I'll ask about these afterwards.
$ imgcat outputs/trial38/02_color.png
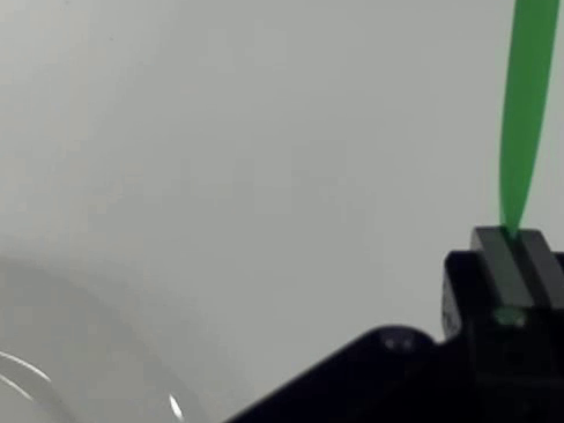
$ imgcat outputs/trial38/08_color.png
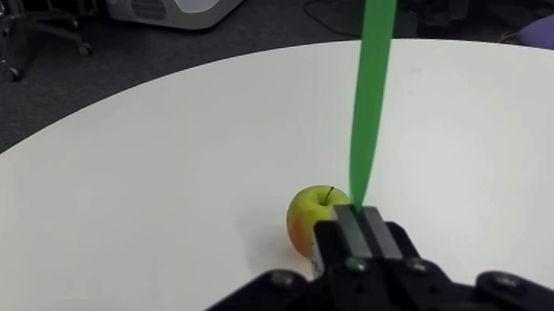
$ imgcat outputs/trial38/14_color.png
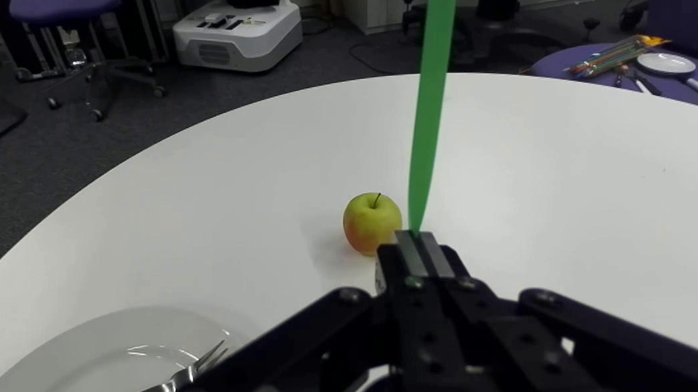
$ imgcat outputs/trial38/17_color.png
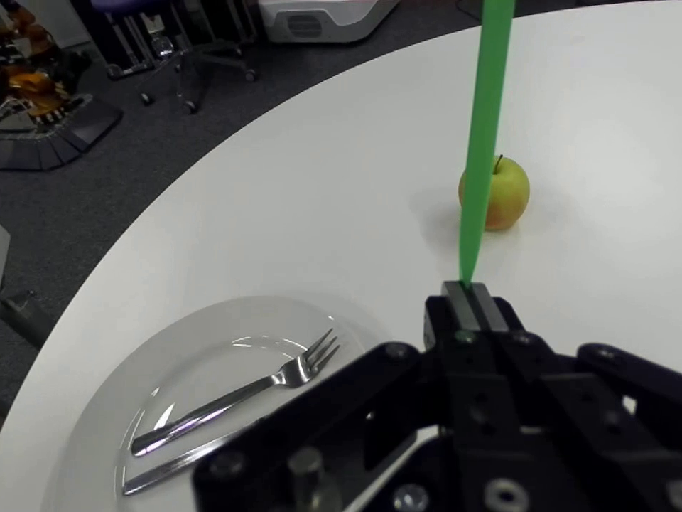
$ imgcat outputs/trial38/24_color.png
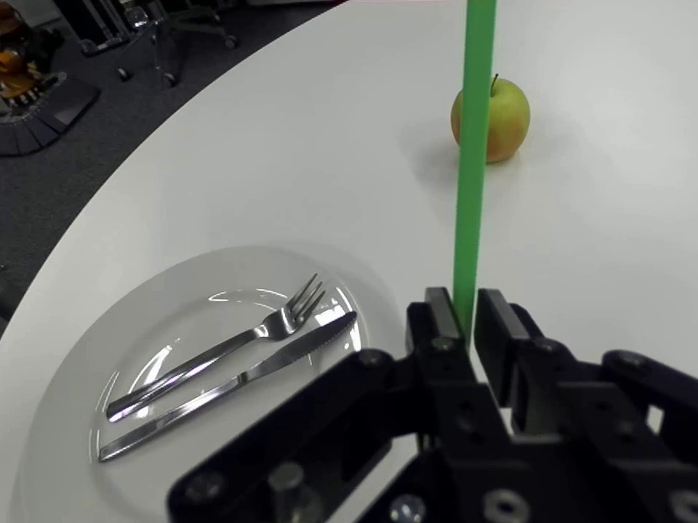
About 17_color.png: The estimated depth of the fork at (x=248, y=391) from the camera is 40.2 cm.
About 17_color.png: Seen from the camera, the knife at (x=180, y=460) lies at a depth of 37.9 cm.
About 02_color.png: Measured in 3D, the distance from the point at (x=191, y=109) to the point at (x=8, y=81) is 10.5 cm.
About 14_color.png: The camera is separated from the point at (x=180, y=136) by 77.1 cm.
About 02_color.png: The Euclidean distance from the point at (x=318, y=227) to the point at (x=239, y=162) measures 6.1 cm.
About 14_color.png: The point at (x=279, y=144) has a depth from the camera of 73.8 cm.
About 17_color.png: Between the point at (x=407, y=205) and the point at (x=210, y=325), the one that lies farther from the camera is the point at (x=407, y=205).
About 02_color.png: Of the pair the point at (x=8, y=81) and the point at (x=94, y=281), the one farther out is the point at (x=8, y=81).
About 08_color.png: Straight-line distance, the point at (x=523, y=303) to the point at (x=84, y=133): 66.9 cm.
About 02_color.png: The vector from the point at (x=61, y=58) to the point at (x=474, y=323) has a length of 41.2 cm.
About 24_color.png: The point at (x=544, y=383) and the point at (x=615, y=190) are 33.7 cm apart.
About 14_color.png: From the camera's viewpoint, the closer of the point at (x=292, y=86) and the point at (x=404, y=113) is the point at (x=404, y=113).
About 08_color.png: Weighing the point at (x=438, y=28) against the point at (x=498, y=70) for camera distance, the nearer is the point at (x=498, y=70).
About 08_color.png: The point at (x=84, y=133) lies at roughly 69.9 cm from the camera.
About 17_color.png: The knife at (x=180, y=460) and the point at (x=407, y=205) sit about 33.1 cm from each other.
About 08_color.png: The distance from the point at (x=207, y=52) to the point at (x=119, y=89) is 49.1 cm.
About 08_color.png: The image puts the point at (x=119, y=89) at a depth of 227.7 cm.
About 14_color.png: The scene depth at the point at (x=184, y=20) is 281.1 cm.
